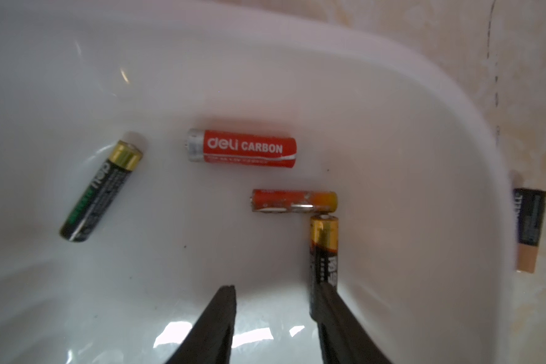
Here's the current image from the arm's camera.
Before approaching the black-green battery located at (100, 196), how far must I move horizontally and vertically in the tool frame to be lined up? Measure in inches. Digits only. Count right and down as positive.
[-2.9, -1.7]

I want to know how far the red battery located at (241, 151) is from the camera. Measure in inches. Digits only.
3.7

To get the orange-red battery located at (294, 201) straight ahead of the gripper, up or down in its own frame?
up

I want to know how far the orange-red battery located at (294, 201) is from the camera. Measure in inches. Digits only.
4.1

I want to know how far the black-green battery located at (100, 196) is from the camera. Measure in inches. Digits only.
3.4

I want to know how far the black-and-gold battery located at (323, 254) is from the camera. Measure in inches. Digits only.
4.0

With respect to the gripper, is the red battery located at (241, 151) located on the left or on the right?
left

